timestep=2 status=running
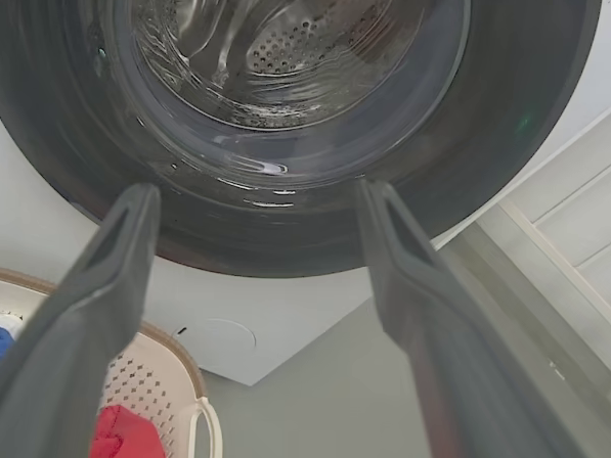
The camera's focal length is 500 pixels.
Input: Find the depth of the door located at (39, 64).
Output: 37.7 cm.
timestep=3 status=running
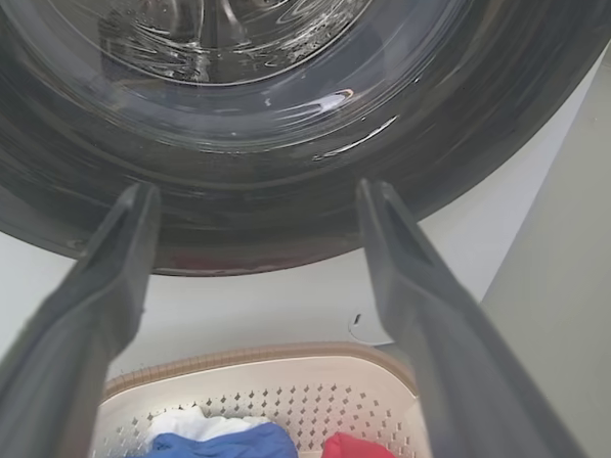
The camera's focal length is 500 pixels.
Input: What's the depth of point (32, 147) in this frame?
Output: 29.9 cm.
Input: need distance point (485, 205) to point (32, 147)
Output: 39.2 cm.
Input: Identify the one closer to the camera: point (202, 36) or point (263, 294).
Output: Point (202, 36).
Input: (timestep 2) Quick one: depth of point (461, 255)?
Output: 183.1 cm.
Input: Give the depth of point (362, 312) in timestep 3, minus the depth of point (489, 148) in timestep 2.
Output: 8.5 cm.
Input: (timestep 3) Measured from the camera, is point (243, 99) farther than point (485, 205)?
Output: No.
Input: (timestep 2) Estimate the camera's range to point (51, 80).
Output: 39.0 cm.
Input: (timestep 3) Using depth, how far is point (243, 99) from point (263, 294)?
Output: 19.7 cm.
